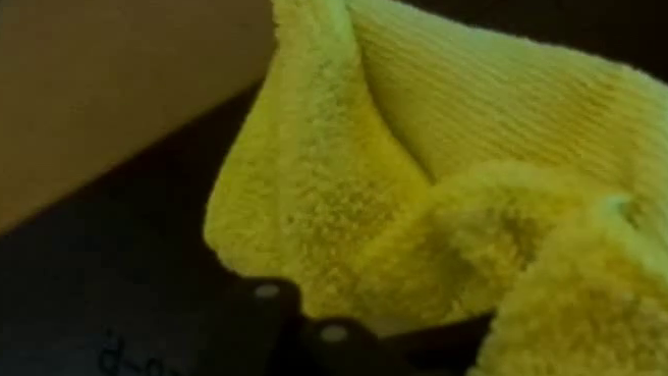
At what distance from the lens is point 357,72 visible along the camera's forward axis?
15.4 cm

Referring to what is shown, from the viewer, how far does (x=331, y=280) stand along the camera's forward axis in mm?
151

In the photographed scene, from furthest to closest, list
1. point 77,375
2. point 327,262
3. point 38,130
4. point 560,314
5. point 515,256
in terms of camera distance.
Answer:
point 77,375, point 38,130, point 327,262, point 515,256, point 560,314

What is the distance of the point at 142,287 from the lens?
0.42 meters

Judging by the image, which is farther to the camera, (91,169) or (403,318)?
(91,169)

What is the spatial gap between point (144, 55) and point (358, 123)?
0.12 metres

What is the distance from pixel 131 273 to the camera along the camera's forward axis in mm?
421

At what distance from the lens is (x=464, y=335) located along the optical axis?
0.380ft

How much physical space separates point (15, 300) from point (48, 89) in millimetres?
112

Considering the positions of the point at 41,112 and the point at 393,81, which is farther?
the point at 41,112

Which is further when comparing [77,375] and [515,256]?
[77,375]

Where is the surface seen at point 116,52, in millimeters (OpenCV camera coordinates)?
(-73, -47, 266)

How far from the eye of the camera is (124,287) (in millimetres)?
412

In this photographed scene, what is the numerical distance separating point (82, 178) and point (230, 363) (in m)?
0.12

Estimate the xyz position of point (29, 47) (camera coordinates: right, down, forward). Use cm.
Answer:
(-12.5, -5.9, 32.7)

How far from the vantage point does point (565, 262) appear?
10.4cm

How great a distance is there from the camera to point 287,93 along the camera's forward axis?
0.15m

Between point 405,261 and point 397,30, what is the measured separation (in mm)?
47

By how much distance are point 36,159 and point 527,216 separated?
0.17m

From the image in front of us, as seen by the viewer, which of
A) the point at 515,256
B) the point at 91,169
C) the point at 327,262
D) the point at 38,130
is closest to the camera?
the point at 515,256

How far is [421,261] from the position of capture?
13.8cm

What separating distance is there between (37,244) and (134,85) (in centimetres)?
16.1

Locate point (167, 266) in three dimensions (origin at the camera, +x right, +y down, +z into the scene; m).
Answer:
(-0.095, 0.045, 0.452)
